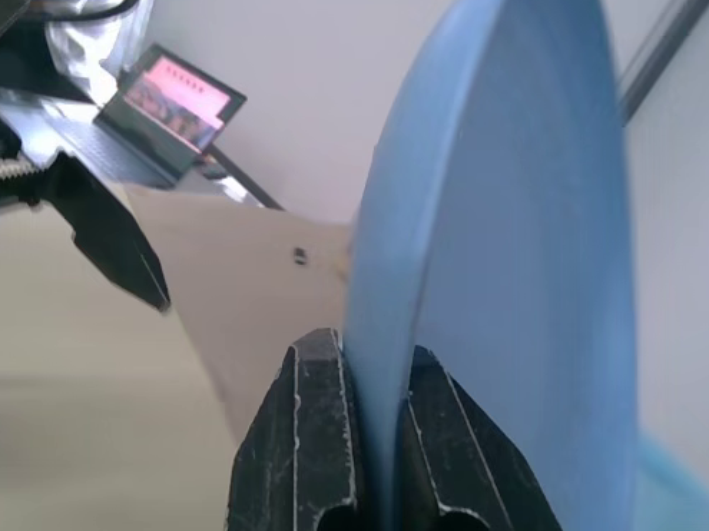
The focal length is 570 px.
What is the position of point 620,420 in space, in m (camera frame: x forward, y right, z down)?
(0.204, 0.093, 0.055)

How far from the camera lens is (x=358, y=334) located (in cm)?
7.5

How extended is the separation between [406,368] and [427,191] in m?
0.022

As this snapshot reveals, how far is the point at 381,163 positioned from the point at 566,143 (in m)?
0.122

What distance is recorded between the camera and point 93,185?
0.209 m

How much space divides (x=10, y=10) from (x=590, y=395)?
0.744 ft

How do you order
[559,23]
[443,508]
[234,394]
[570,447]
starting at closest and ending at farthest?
[443,508] → [559,23] → [570,447] → [234,394]

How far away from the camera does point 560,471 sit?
0.183 m

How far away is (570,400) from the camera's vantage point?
0.641 ft

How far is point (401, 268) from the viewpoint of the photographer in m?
0.070

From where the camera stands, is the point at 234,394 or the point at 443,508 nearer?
the point at 443,508

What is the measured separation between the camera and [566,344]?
19.8 cm

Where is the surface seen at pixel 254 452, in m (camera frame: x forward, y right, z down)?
(0.064, -0.012, 0.022)

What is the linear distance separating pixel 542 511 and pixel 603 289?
6.52 inches

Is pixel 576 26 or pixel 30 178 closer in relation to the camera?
pixel 576 26

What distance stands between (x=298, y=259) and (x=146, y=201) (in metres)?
0.195

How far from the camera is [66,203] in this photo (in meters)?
0.211

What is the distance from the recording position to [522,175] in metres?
0.166

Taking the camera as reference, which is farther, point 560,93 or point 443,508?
point 560,93

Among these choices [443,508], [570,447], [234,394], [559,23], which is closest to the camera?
[443,508]

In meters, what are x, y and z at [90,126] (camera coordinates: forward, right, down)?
(1.043, -0.499, -0.264)

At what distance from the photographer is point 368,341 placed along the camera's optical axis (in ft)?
0.240

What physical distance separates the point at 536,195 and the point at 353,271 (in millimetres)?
113
